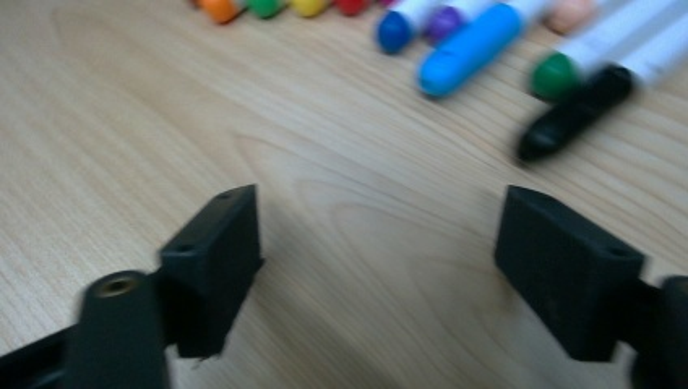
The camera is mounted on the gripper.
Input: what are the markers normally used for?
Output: They're normally used for drawing, coloring or writing.
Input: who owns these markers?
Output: Can't tell who owns them from a photo.
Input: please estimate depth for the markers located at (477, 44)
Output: approx. 12.6 cm
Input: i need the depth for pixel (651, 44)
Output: approx. 12.4 cm
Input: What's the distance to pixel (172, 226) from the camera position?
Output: approx. 11.2 cm
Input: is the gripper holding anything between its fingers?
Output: No, there's nothing between the fingers.
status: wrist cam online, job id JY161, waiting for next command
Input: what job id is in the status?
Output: JY161
